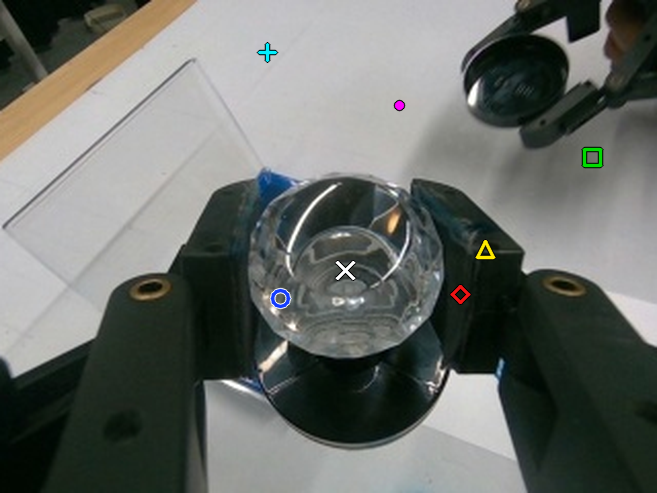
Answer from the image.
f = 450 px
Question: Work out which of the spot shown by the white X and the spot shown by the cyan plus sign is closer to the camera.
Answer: the spot shown by the white X

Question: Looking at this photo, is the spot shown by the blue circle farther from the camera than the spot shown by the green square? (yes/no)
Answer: no

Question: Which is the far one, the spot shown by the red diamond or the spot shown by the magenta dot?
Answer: the spot shown by the magenta dot

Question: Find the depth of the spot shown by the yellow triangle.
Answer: 8.2 cm

